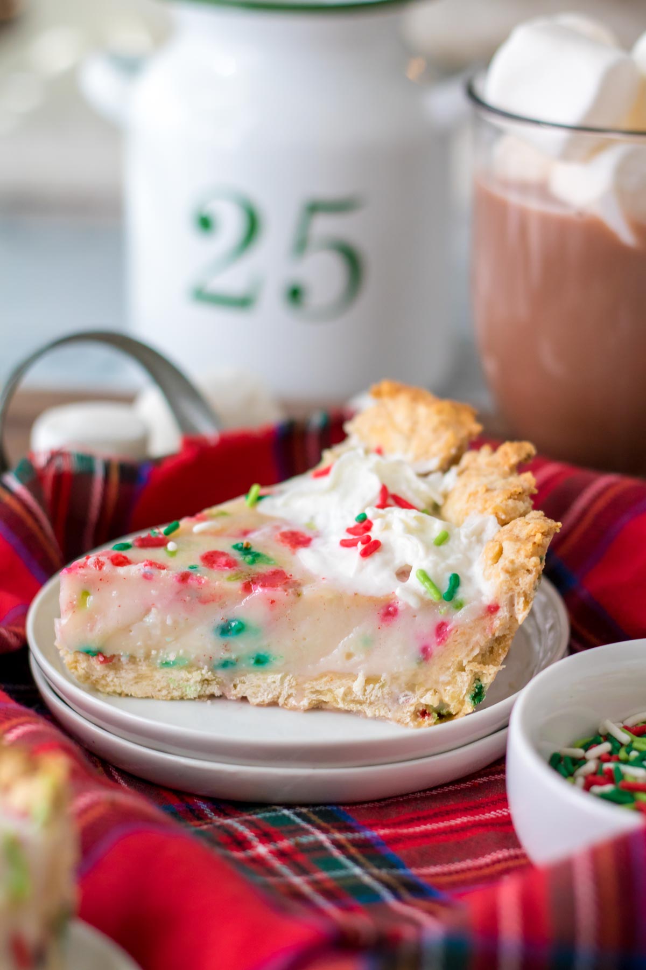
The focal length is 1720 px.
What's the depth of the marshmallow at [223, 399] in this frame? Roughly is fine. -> ~62 cm
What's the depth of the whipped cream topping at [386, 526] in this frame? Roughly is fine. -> ~47 cm
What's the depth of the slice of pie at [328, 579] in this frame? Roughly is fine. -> ~46 cm
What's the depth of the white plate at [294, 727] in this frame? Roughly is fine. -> ~45 cm
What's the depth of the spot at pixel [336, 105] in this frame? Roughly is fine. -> ~68 cm
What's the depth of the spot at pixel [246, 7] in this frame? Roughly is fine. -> ~66 cm
